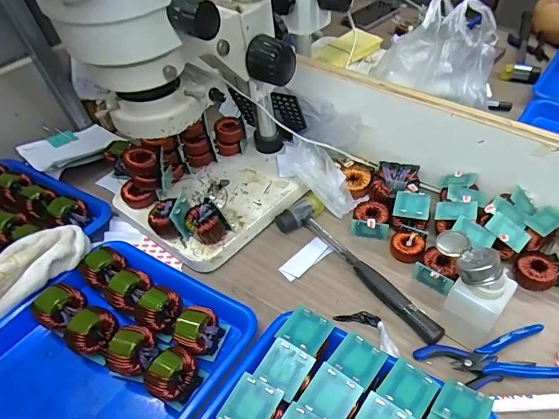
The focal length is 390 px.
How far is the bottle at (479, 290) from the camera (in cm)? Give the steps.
Edges: (498, 252), (449, 334)
Actual size ≈ 9.9 cm
Size in the image = √((498 - 449)² + (334 - 252)²) = 96 px
Distance = focal length · actual size / size in the image = 390 · 9.9 / 96 = 40.2 cm
